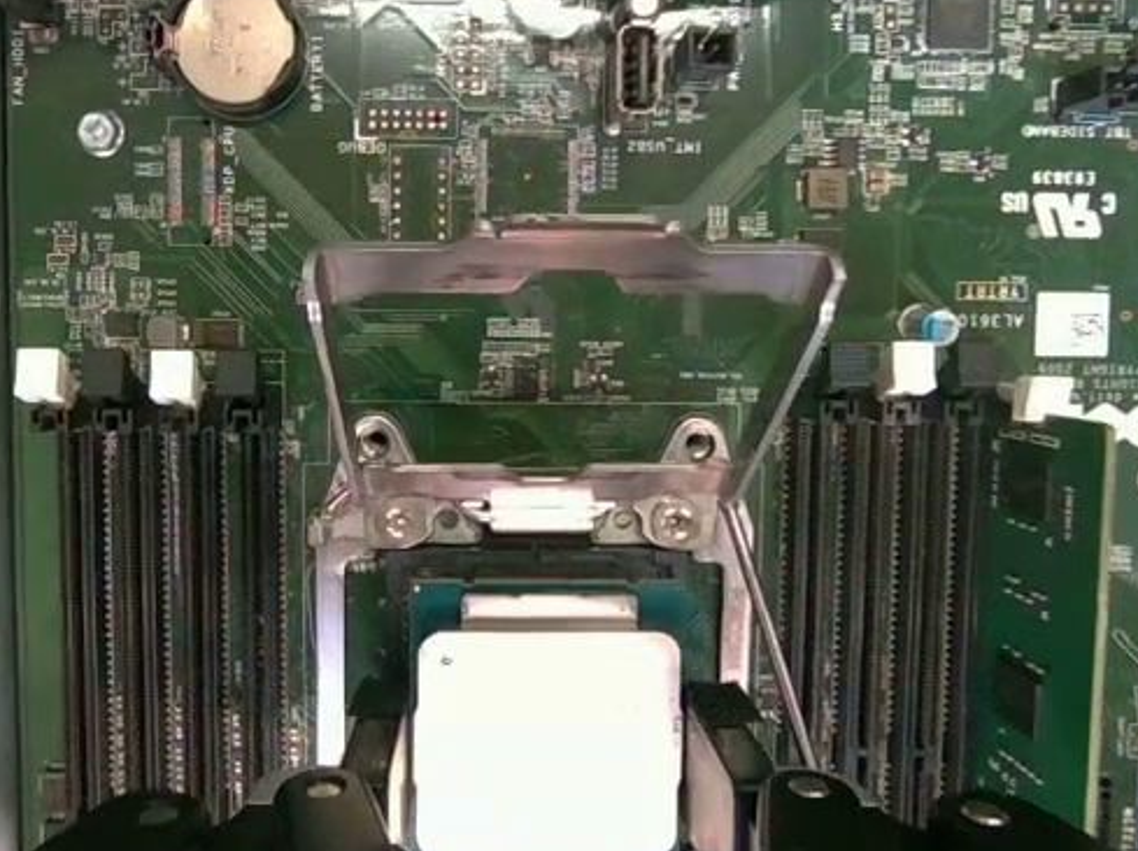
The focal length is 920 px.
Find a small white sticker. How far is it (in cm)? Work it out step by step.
Pixel: (1069, 317)
Opposite edges: (1036, 324), (1108, 324)
Apparent span = 1108 - 1036 = 72 px
True span ≈ 1.3 cm
Depth = focal length · true span / apparent span = 920 · 1.3 / 72 = 16.6 cm
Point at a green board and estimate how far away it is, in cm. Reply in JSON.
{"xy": [883, 124], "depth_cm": 16.0}
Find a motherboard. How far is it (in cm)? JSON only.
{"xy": [976, 119], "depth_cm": 16.0}
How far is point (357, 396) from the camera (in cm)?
16.0
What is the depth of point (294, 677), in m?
0.16
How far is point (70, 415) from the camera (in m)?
0.15
